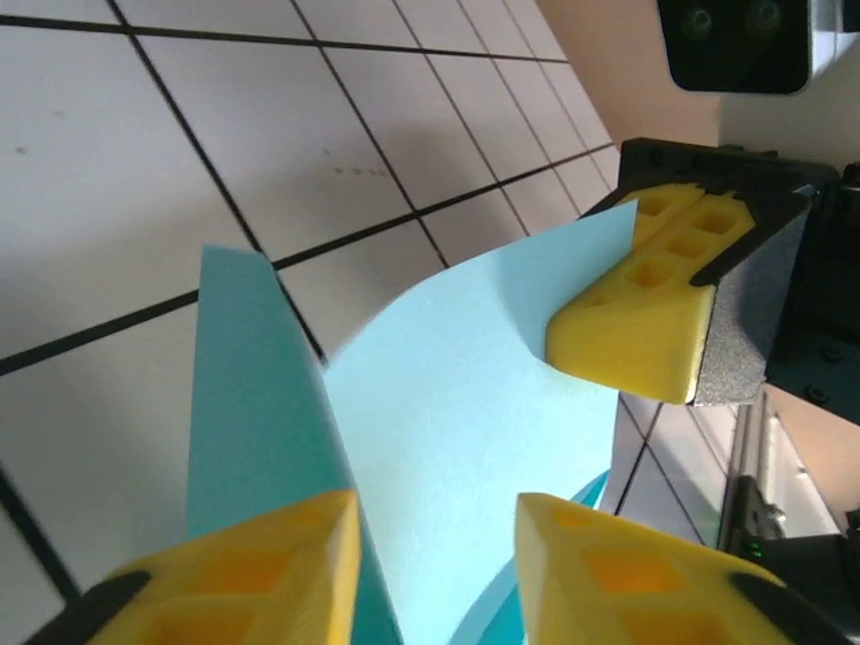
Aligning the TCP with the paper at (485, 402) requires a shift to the right.
